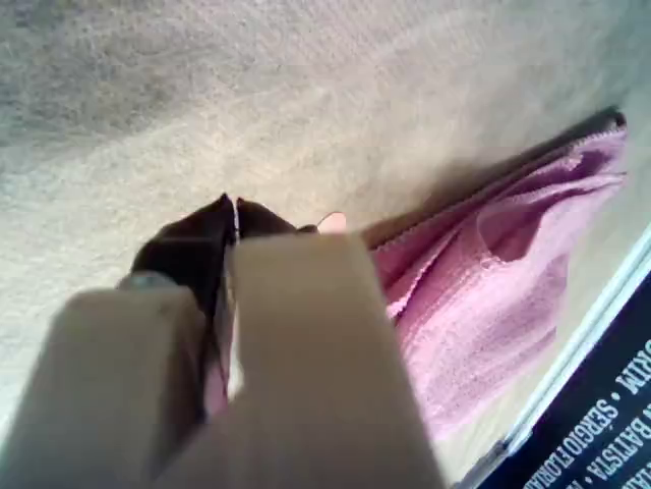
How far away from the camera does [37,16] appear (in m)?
0.063

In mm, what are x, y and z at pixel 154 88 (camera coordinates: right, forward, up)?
(-22, 78, 24)

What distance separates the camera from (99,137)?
78mm

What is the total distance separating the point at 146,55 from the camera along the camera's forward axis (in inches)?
2.95

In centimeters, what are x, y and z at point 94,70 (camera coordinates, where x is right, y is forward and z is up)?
(-2.8, 7.2, 2.4)

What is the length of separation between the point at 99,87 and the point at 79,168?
0.042 ft

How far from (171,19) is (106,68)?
1.1 cm

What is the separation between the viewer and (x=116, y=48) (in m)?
0.072

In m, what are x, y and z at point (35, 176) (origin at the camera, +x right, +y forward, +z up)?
(-0.038, 0.075, 0.011)

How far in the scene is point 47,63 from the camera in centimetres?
6.7

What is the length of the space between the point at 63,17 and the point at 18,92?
1.1 cm

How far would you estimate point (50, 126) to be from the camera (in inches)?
2.86

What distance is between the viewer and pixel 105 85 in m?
0.074

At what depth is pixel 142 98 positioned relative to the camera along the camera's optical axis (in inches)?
3.09

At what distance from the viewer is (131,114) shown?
7.9 cm

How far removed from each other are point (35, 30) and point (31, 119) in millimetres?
12
